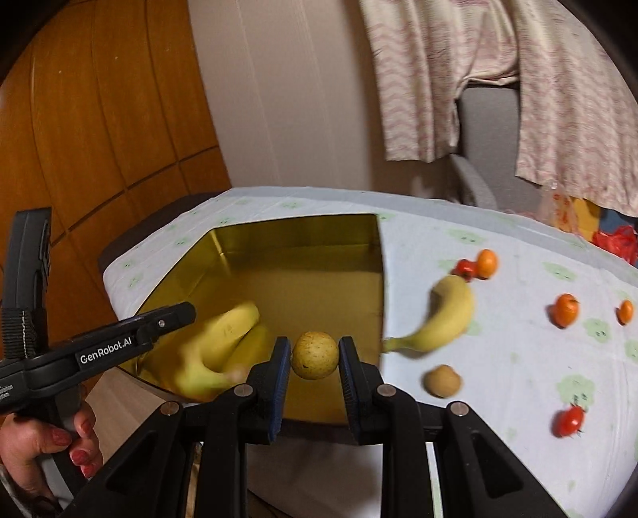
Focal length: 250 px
If I'm looking through this camera, how far away is the tabletop at pixel (499, 359) (cm)?
Answer:
Around 17.7 cm
If I'm looking through this camera, how far away is the round yellow-green fruit at pixel (315, 356) (cm)?
Answer:
Around 11.1 cm
If I'm looking through this camera, how far away is the spot at (136, 234) (cm)?
Answer:
Around 72.6 cm
If I'm looking through this camera, how far away is the brown round fruit at pixel (442, 381) (cm)?
Answer:
Around 15.9 cm
If I'm looking through this camera, how far away is the spot at (257, 457) (cm)?
Answer:
Around 15.5 cm
If I'm looking through this camera, how far away is the spot at (216, 80) (cm)?
Answer:
Around 112.3 cm
What is the distance between the camera and the spot at (193, 229) (cm)?
Answer:
Around 57.7 cm
